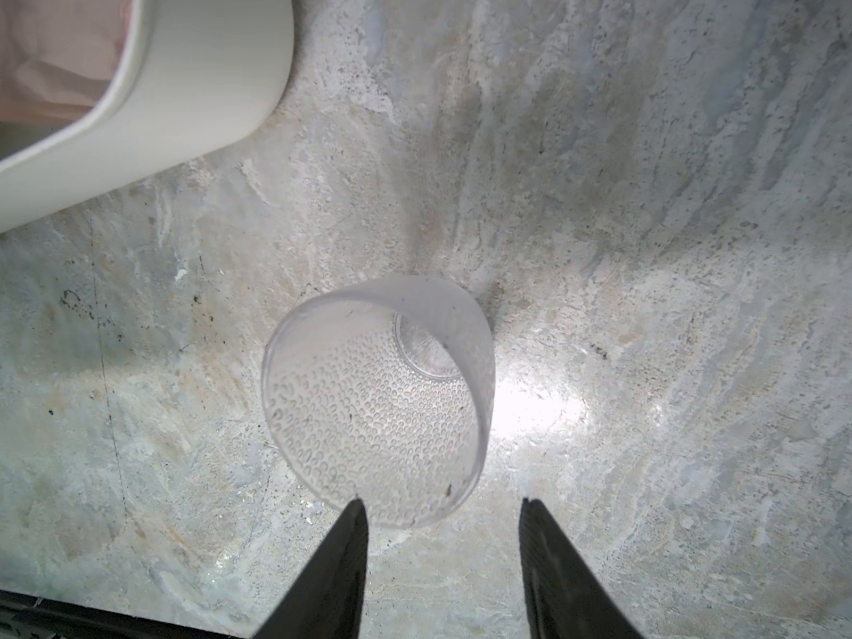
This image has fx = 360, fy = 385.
> Tell me how far the end effector's fingertips are from the frosted cup at (391, 342). In millimeters, please. Answer in JSON.
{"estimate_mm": 86}
